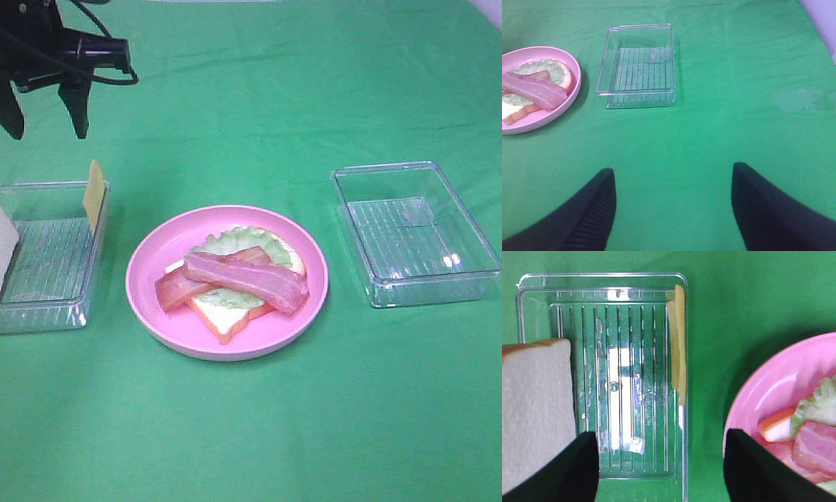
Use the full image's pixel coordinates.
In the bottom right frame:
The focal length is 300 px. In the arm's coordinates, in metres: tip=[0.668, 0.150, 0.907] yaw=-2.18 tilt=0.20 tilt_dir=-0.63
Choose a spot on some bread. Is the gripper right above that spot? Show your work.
Bread: pixel (512, 417)
Spot straight below the gripper: (655, 376)
Error right in the image ~ -0.092 m
Error up in the image ~ -0.012 m
Image right, in the arm's axes = (cos(yaw), sin(yaw)) = (cos(-2.18), sin(-2.18)) = (-0.572, -0.820)
Image up, in the arm's axes = (-sin(yaw), cos(yaw)) = (0.820, -0.572)
Move = error right * image right + error up * image up = -0.092 * (-0.572, -0.820) + (-0.012) * (0.820, -0.572) = (0.043, 0.082) m
Target = tip + move = (0.668, 0.150) + (0.043, 0.082) = (0.711, 0.232) m
Length of the move = sqrt(0.043**2 + 0.082**2) = 0.093 m
Lined up (within 0.02 m)? 0.093 >= 0.02, so no
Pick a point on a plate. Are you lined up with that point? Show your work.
Plate: pixel (754, 398)
Spot straight below the gripper: (655, 376)
Error right in the image ~ 0.091 m
Error up in the image ~ -0.016 m
Image right, in the arm's axes = (cos(yaw), sin(yaw)) = (cos(-2.18), sin(-2.18)) = (-0.572, -0.820)
Image up, in the arm's axes = (-sin(yaw), cos(yaw)) = (0.820, -0.572)
Move = error right * image right + error up * image up = 0.091 * (-0.572, -0.820) + (-0.016) * (0.820, -0.572) = (-0.065, -0.065) m
Target = tip + move = (0.668, 0.150) + (-0.065, -0.065) = (0.603, 0.085) m
Length of the move = sqrt((-0.065)**2 + (-0.065)**2) = 0.092 m
Lined up (within 0.02 m)? 0.092 >= 0.02, so no
